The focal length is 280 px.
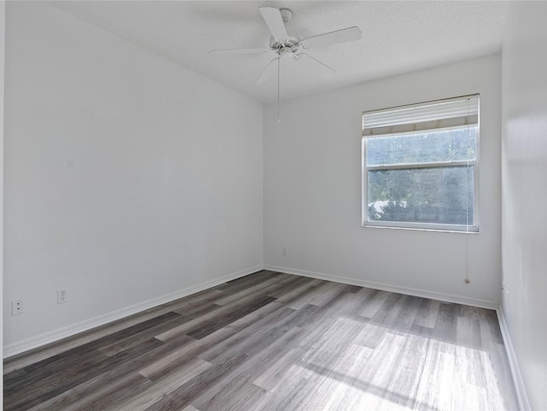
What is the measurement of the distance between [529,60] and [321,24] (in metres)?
1.57

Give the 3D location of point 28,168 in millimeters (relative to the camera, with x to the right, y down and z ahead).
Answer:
(-1899, -284, 2249)

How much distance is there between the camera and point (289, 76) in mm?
3584

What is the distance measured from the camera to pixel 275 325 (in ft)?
8.83

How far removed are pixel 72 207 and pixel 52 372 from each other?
49.5 inches

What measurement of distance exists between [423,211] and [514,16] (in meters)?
2.06

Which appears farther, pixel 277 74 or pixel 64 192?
pixel 277 74

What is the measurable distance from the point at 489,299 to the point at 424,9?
115 inches

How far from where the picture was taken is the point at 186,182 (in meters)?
3.49

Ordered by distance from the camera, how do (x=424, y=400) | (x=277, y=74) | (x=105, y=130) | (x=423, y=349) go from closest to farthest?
(x=424, y=400) → (x=423, y=349) → (x=105, y=130) → (x=277, y=74)

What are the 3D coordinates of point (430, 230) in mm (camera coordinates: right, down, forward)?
(1880, 299, 3364)

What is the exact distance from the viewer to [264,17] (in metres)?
1.99

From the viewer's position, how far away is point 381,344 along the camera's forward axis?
2349 millimetres

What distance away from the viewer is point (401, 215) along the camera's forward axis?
3627mm

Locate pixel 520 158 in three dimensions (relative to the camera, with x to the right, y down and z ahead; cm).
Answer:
(158, -30, 178)

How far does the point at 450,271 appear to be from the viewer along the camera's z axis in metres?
3.25

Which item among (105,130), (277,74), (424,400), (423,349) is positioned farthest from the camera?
(277,74)

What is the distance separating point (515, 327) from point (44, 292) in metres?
3.54

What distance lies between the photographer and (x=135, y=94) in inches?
116

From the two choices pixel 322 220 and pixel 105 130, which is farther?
pixel 322 220

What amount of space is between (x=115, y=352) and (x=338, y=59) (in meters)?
3.48

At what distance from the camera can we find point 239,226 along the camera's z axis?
4325mm

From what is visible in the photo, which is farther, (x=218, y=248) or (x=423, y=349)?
(x=218, y=248)
